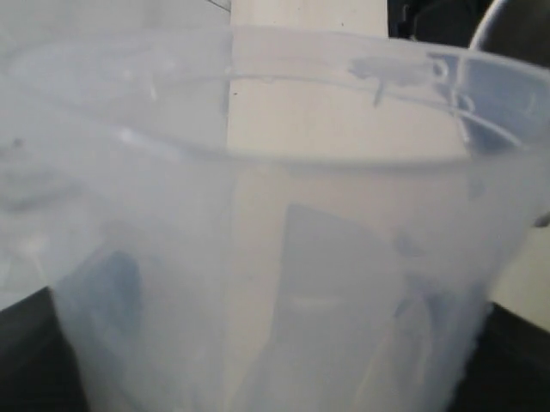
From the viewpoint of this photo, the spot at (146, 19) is 52.2 centimetres away.
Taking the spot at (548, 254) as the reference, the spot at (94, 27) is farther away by 30.5 centimetres.
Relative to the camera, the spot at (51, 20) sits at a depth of 45.1 centimetres.
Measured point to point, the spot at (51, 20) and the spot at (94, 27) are 4.4 centimetres apart.
